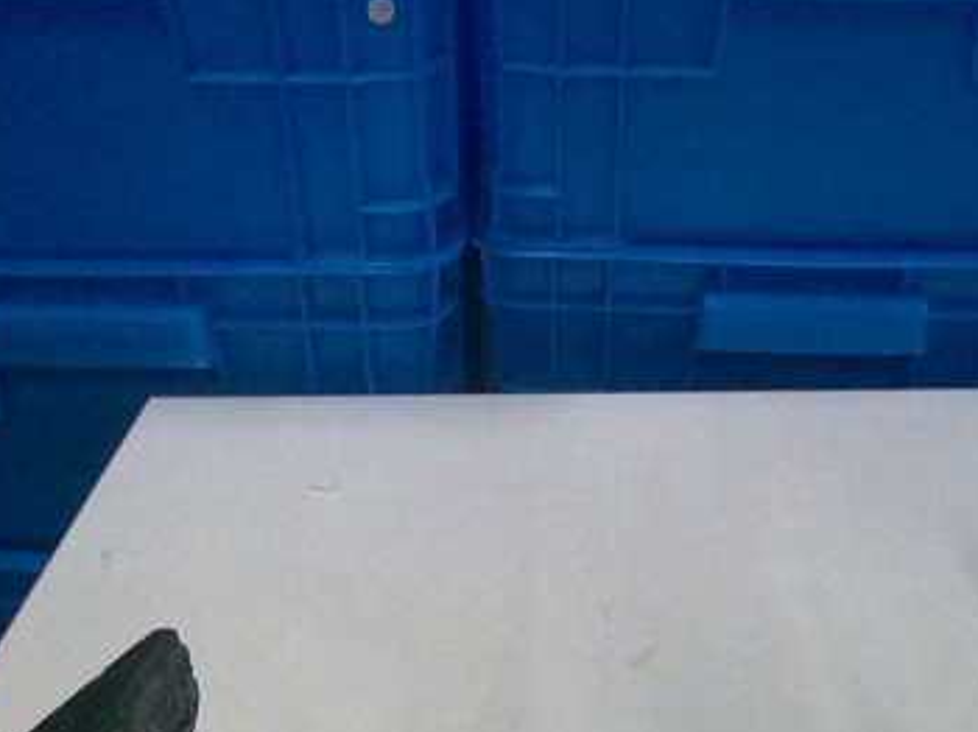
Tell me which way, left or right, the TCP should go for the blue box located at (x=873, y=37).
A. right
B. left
A
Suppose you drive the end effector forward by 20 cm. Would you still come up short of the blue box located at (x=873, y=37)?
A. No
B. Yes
B
